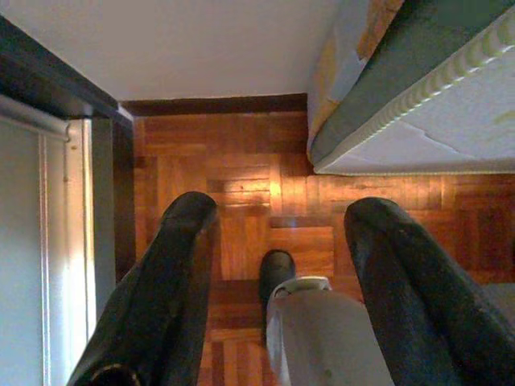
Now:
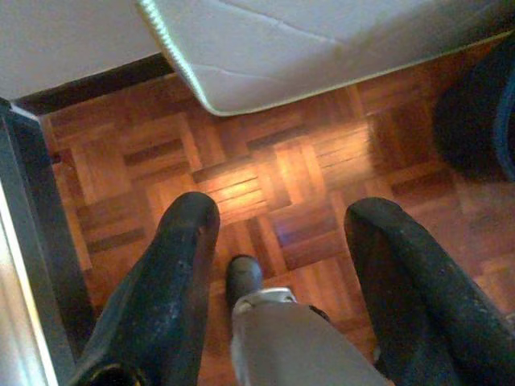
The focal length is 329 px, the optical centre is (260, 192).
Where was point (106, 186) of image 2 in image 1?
hidden
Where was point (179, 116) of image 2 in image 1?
[272, 156]
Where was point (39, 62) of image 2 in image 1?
[164, 80]
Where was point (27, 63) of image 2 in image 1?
[154, 79]
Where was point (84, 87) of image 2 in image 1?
[189, 103]
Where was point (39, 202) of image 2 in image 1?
[119, 207]
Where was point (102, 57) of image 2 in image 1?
[222, 87]
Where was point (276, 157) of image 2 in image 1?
hidden
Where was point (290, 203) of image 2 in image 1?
hidden
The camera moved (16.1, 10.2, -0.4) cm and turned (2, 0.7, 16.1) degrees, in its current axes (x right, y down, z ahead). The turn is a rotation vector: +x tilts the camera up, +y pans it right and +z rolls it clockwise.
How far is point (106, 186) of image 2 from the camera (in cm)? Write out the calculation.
Same point in image 1: hidden, so can't triangulate
Depth by eye ≈ 65.4 cm
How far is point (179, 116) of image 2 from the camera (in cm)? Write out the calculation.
Same point in image 1: (272, 156)
Lens distortion: small
With the camera's turn undone = (272, 156) rotated by (-2, -0.7, -16.1) degrees = (259, 166)
Shift in x = 259 - 179 = 80 px
Pixels from centre = 259 - 260 = -1 px
Depth = (focal length · move right - pixels from centre · move ahead) / shift = (329 · 16.1 - (-1) · (-0.4)) / 80 = (5296.9 - 0.4) / 80 = 5296.5 / 80 = 66.2 cm
